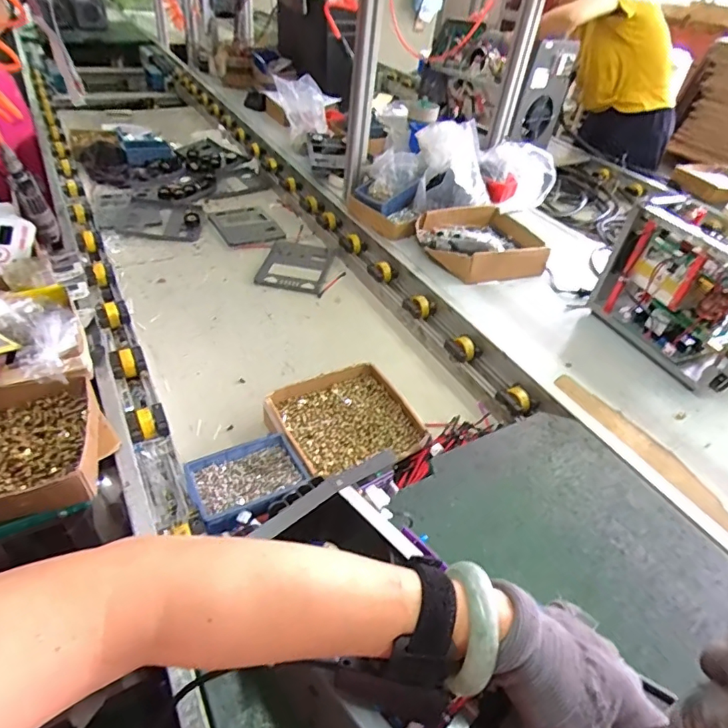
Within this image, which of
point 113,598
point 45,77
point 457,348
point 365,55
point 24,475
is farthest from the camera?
point 45,77

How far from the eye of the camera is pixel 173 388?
2.770 ft

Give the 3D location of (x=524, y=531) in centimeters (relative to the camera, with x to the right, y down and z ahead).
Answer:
(19.8, 20.6, 60.4)

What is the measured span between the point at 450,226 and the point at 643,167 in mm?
1039

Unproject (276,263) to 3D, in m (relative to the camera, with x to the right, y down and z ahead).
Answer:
(-0.212, -0.243, 1.182)

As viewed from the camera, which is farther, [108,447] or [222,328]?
[222,328]

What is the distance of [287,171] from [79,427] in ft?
3.684

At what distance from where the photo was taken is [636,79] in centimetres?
161.7

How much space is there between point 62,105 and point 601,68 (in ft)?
7.153

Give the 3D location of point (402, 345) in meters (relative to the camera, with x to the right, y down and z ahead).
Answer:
(0.075, -0.036, 0.962)

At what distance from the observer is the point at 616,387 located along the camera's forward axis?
0.835 m

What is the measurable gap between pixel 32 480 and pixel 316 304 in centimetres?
65.2

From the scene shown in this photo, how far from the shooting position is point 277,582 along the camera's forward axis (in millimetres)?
244

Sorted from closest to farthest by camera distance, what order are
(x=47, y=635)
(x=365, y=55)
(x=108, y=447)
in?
1. (x=47, y=635)
2. (x=108, y=447)
3. (x=365, y=55)

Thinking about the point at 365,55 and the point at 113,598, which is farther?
the point at 365,55

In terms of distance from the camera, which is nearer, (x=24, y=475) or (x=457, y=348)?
(x=24, y=475)

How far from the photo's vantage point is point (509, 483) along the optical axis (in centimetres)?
64.6

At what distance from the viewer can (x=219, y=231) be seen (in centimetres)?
127.0

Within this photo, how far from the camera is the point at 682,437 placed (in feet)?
2.476

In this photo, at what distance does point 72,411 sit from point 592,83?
75.10 inches

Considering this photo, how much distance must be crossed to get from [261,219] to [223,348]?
21.07 inches

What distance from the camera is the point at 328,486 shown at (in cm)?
44.1

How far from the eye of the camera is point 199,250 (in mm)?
1221
